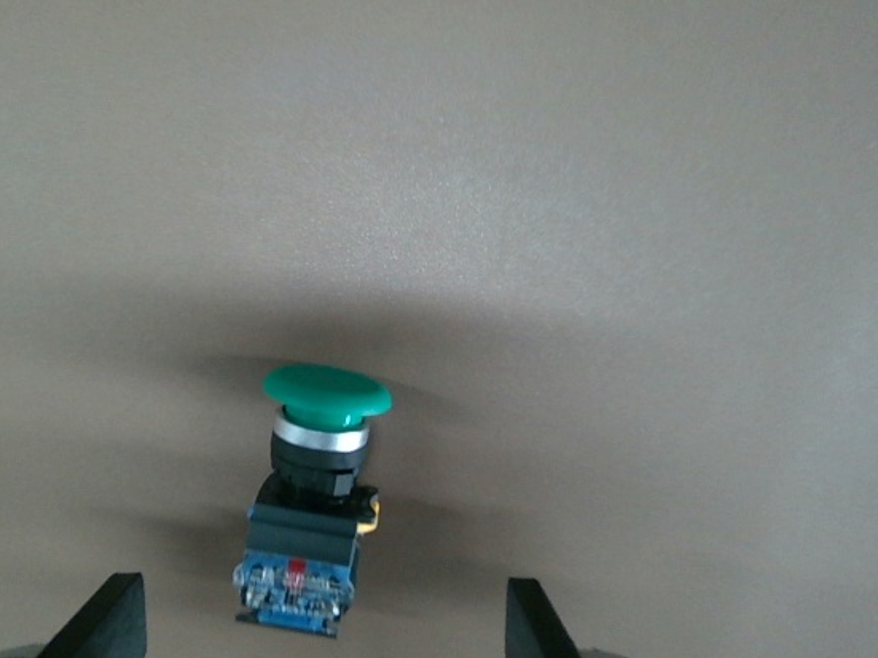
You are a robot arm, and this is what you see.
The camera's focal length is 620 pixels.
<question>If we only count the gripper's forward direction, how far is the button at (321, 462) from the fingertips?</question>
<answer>2.1 cm</answer>
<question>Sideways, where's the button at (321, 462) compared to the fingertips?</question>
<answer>left 0.4 cm</answer>
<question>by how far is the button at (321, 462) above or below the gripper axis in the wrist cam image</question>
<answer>up 3.0 cm</answer>
